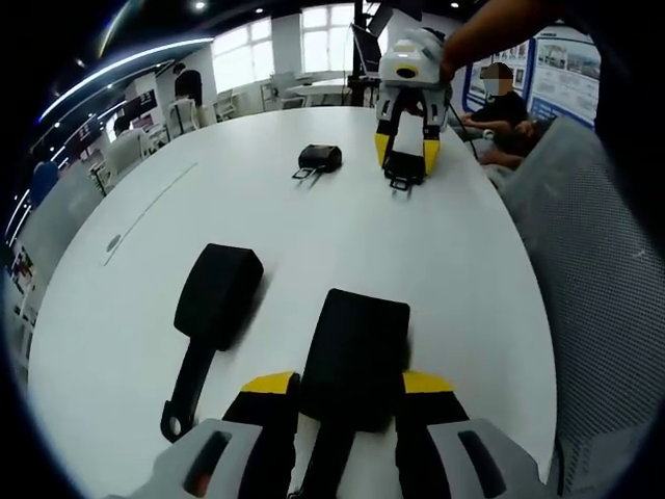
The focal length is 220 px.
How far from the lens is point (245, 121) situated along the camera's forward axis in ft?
1.86

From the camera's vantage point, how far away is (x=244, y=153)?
346mm

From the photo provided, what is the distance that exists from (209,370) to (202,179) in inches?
12.52

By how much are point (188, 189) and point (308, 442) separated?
14.74 inches

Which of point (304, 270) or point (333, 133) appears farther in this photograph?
point (333, 133)

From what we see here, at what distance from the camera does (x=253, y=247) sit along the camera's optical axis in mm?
189

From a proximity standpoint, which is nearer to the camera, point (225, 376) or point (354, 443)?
point (354, 443)

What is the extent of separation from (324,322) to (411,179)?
0.21 meters

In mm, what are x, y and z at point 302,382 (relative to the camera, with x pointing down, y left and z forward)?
(59, 20, 101)

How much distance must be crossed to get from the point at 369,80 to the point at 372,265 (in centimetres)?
79.5

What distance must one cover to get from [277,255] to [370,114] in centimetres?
53.0

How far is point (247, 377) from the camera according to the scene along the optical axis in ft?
0.39

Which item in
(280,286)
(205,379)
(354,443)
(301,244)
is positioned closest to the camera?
(354,443)

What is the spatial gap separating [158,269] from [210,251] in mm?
105

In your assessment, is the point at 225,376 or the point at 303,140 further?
the point at 303,140

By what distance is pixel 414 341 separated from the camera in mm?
133

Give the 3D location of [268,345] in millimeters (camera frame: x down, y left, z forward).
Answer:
(52, 49, 133)

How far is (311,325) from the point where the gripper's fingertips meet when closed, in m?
0.04

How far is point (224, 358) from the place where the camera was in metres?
0.13

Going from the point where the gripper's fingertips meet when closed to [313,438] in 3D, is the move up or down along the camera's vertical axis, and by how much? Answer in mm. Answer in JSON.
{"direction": "down", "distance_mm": 39}

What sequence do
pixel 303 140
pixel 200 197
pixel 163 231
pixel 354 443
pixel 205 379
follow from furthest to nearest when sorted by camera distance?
pixel 303 140
pixel 200 197
pixel 163 231
pixel 205 379
pixel 354 443

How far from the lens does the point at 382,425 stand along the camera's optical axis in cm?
10.1

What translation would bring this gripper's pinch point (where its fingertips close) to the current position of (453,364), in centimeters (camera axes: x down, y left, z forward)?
(0.5, -6.9, 0.5)

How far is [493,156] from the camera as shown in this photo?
540 millimetres

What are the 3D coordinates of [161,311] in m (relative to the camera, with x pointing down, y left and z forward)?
(0.040, 0.164, 0.147)

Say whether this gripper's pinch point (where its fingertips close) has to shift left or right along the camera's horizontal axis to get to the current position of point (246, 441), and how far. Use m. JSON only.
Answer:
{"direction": "left", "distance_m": 0.032}

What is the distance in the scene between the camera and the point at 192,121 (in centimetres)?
184.8
